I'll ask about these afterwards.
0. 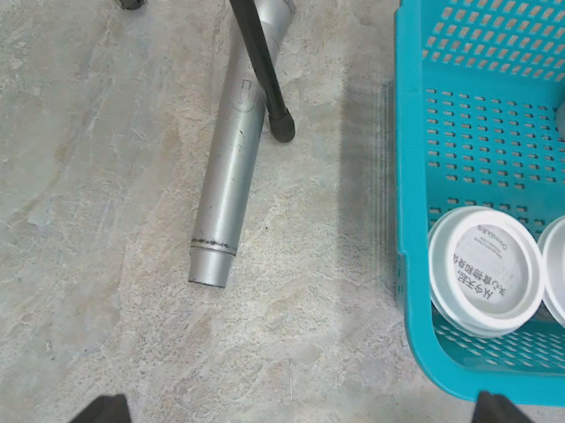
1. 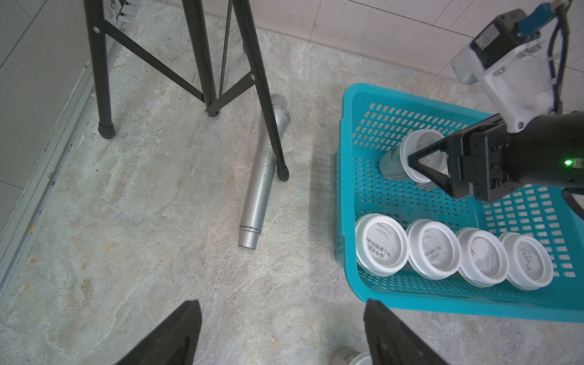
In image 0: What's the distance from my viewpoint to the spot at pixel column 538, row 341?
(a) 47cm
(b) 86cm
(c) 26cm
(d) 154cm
c

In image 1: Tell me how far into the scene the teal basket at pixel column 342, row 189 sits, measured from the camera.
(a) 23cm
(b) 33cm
a

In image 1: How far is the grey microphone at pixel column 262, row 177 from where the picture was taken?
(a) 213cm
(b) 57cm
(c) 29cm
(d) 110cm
c

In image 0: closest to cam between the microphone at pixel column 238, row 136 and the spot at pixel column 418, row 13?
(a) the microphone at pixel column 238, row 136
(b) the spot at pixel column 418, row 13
b

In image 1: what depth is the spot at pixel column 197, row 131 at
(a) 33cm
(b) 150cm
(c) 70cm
a

